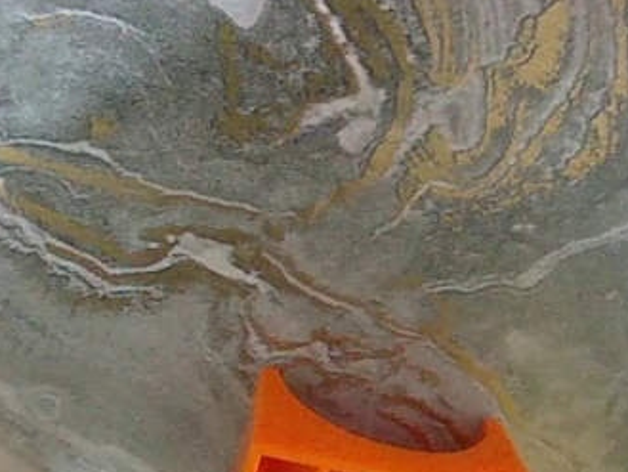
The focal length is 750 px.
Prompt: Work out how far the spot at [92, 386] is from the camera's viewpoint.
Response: ~9.1 cm

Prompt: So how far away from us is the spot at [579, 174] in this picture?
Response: ~8.7 cm

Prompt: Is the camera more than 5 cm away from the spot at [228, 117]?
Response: yes

